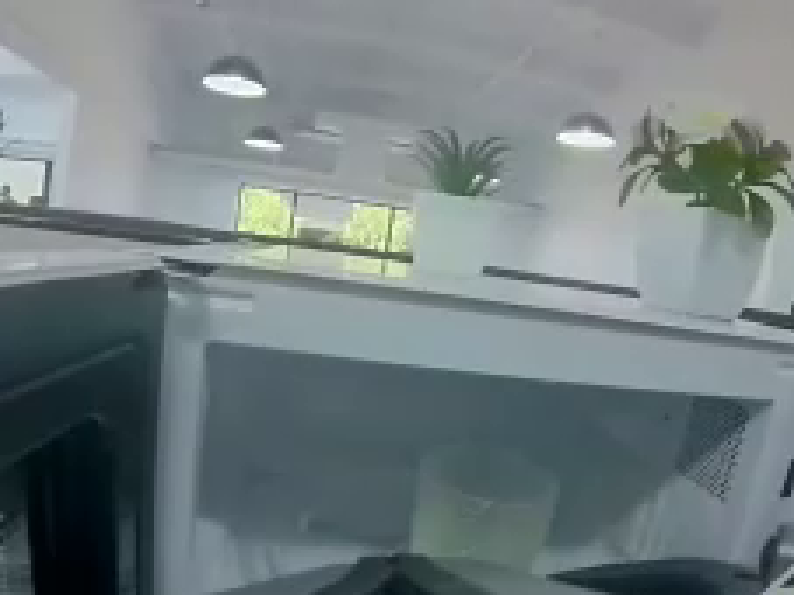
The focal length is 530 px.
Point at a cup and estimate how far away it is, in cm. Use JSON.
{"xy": [484, 509], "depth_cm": 24.5}
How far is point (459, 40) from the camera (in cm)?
444.6
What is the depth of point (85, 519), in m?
0.142
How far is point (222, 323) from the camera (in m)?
0.194
